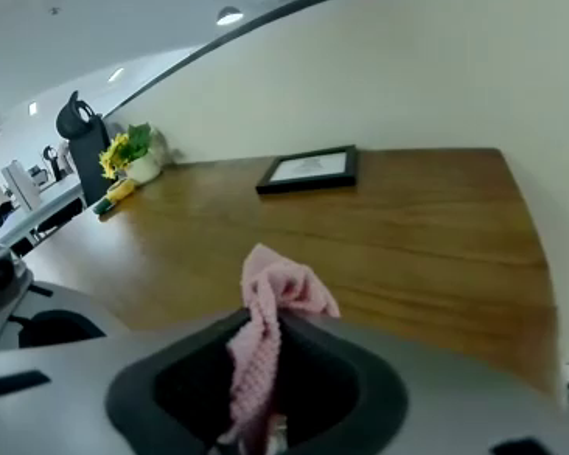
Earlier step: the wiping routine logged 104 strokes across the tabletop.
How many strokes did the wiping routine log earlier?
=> It logged 104 strokes.
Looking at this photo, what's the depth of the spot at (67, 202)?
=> 99.4 cm
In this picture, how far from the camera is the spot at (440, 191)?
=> 25.5 cm
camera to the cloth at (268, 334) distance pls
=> 9.9 cm
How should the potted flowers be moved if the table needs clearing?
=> Hold the pot firmly around its body and keep it upright so it doesn't tip or crush the blooms.
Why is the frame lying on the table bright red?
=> It isn't red; the frame is black.
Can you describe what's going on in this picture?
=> A gripper is holding a pink textured cloth over or near a brown wooden table. On the table are a black-framed item and a pot of yellow flowers, with a pale wall behind. Off to the left, a brightly lit room with another work surface can be seen.
